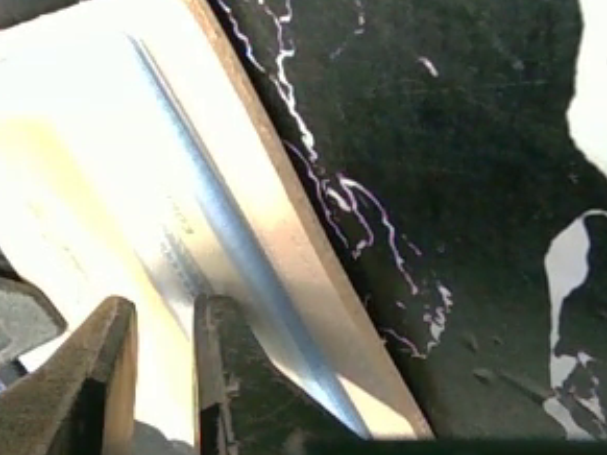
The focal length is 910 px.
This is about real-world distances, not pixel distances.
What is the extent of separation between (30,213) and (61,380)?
0.266 ft

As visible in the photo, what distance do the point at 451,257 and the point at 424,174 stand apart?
12mm

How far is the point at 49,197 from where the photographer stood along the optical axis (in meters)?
0.167

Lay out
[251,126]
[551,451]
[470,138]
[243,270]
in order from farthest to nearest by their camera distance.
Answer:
[243,270] > [251,126] > [470,138] > [551,451]

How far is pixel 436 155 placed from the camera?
10.3cm

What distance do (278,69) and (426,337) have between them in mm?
43

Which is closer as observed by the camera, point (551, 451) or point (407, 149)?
point (551, 451)

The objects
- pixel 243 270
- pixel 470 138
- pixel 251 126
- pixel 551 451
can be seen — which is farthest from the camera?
pixel 243 270

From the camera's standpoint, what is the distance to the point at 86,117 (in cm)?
14.4

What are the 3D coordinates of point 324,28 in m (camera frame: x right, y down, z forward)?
(0.002, -0.023, 0.103)

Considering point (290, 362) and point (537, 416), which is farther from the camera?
point (290, 362)

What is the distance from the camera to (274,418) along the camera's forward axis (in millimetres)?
91

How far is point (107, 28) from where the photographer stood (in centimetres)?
12.7

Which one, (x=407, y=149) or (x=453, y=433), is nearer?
(x=407, y=149)

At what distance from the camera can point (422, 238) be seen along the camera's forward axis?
115 mm

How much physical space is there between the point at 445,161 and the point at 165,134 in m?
0.046

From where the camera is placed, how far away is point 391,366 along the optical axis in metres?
0.139

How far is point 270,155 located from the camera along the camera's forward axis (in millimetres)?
122

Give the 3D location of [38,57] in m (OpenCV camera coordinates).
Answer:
(-0.043, -0.028, 0.144)

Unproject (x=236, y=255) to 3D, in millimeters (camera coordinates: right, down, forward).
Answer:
(-11, 4, 140)

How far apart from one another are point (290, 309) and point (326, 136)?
0.121 ft

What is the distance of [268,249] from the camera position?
13.6 cm

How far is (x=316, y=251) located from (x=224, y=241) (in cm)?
1.8
